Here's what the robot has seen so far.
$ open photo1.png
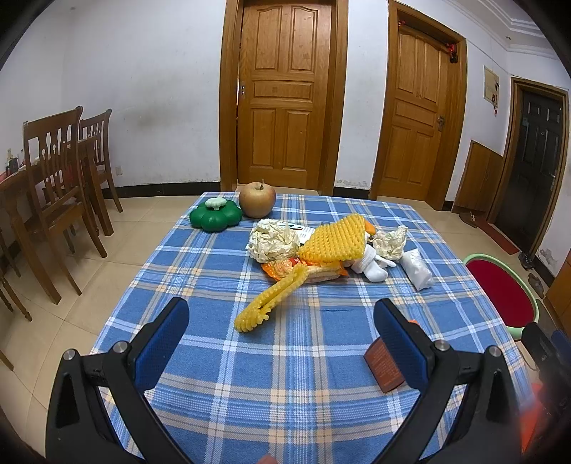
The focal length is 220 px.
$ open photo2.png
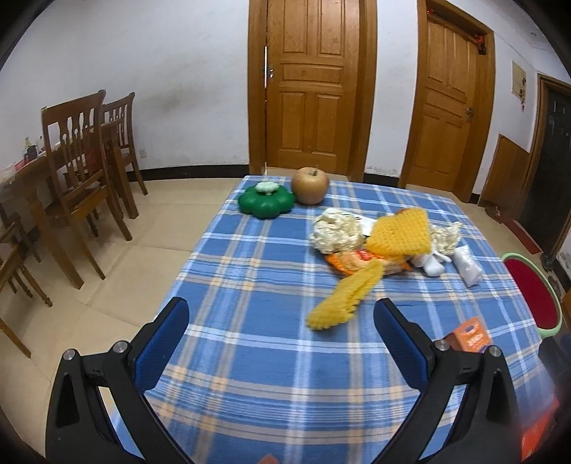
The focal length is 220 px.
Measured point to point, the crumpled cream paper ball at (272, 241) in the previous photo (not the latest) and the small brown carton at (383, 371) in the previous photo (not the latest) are 0.202 metres apart.
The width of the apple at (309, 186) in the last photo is 0.064 metres.
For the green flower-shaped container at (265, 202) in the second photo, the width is 0.091 metres.
